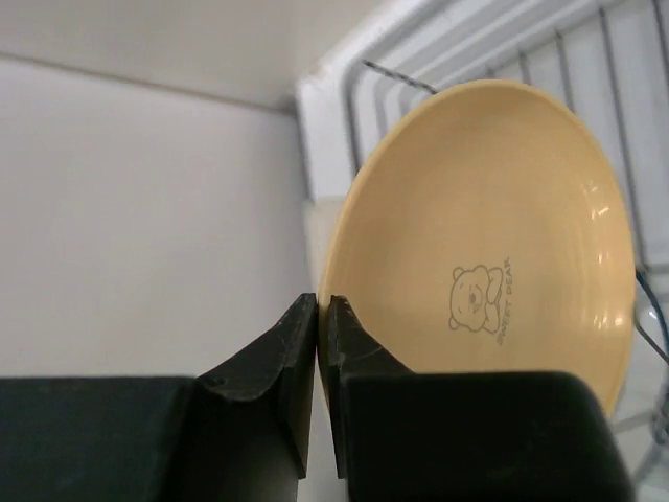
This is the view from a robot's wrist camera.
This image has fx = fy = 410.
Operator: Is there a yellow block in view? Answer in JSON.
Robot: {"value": false}
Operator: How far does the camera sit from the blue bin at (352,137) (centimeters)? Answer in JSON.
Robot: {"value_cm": null}
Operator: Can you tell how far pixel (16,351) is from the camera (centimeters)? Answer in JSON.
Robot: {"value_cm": 47.6}
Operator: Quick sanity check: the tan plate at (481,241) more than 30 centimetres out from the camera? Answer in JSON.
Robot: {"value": false}
